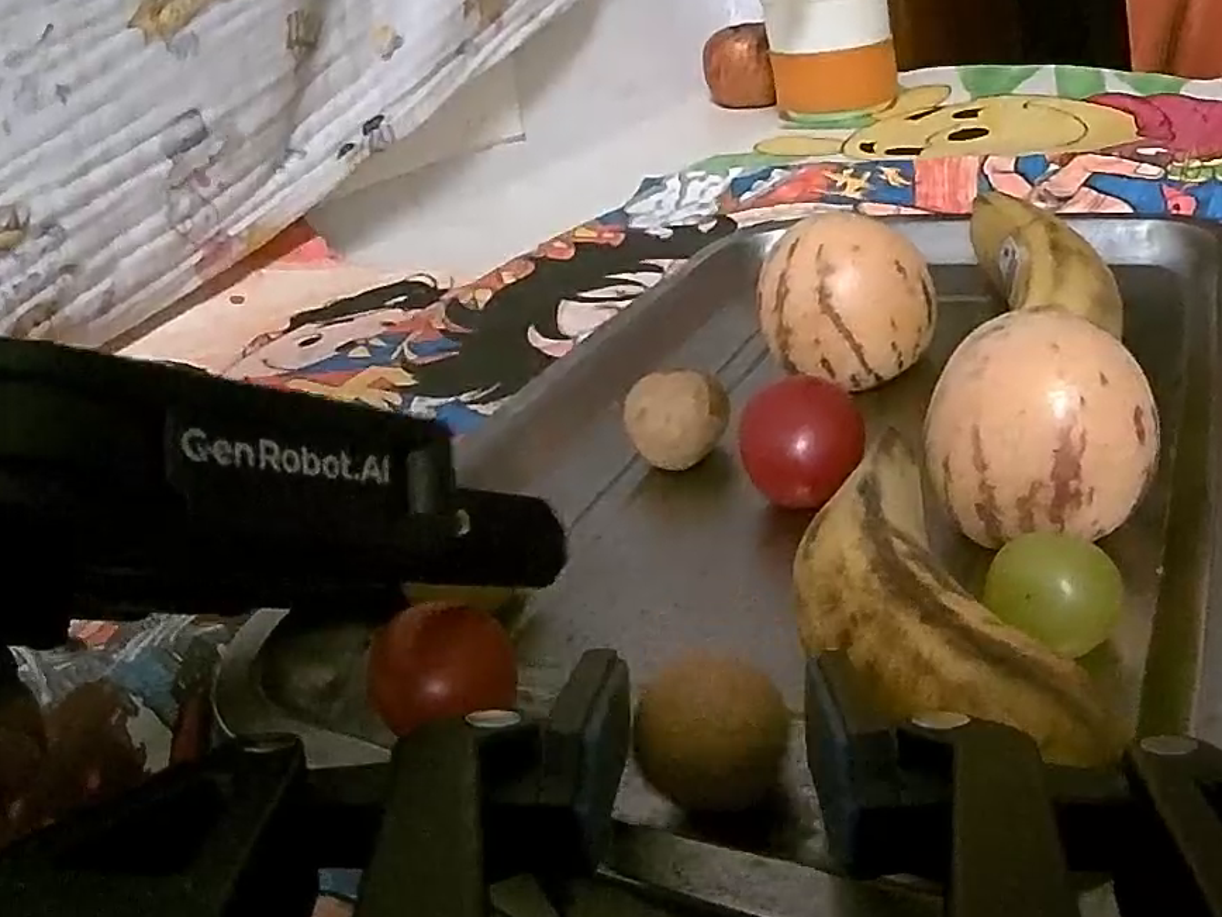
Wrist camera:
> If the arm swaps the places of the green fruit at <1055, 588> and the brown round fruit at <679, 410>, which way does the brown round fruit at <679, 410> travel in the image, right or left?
right
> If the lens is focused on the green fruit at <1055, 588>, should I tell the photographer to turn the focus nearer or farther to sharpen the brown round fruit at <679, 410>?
farther
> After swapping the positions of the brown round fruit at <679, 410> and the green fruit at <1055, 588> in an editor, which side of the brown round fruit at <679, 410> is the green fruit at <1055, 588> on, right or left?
left
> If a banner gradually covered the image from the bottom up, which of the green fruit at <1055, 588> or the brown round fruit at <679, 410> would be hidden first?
the green fruit
